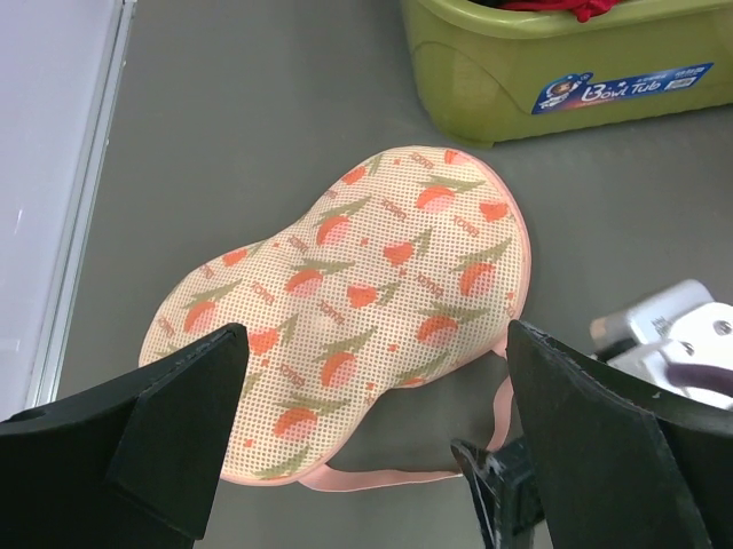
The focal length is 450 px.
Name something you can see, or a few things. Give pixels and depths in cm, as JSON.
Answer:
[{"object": "laundry bag", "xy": [367, 297], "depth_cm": 32.3}]

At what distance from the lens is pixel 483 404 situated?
34.3 centimetres

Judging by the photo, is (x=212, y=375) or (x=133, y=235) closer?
(x=212, y=375)

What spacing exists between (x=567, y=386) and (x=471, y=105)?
283mm

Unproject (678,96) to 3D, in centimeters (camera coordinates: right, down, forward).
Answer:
(23.6, -13.8, 34.0)

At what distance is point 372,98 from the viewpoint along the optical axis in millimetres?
425

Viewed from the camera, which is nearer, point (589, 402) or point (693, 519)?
point (693, 519)

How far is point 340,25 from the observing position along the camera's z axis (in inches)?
17.85

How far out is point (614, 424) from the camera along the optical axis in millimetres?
81

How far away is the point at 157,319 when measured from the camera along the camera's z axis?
1.145ft

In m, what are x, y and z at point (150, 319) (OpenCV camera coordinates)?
(-0.194, 0.039, 0.389)

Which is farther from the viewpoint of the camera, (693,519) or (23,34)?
(23,34)

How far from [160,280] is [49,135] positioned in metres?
0.20

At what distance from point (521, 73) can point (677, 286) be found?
18.1 cm

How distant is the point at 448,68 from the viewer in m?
0.31

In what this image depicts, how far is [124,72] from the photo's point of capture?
0.47 meters

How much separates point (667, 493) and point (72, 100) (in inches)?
23.11

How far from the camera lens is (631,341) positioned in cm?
15.7
